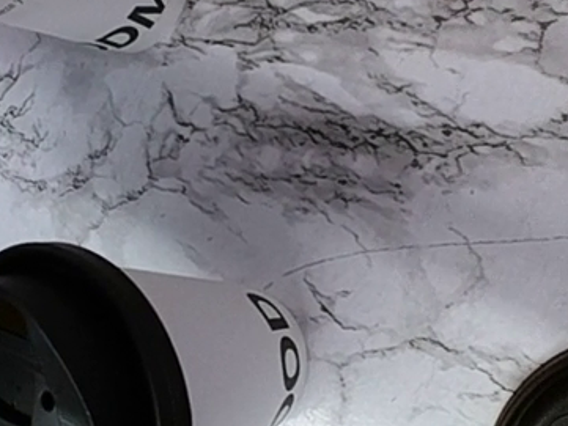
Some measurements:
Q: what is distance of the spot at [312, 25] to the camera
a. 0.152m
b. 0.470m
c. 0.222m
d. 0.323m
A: c. 0.222m
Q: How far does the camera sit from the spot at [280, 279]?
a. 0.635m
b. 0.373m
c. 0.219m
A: c. 0.219m
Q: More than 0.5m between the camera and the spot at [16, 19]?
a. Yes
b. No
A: b. No
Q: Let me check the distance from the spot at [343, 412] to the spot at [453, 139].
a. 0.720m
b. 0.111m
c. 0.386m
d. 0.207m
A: b. 0.111m
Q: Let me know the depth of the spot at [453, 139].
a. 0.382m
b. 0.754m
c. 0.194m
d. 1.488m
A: c. 0.194m
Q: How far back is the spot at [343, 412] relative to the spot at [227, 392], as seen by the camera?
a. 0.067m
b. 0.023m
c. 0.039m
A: a. 0.067m
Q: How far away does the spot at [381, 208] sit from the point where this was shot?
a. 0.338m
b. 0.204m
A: b. 0.204m
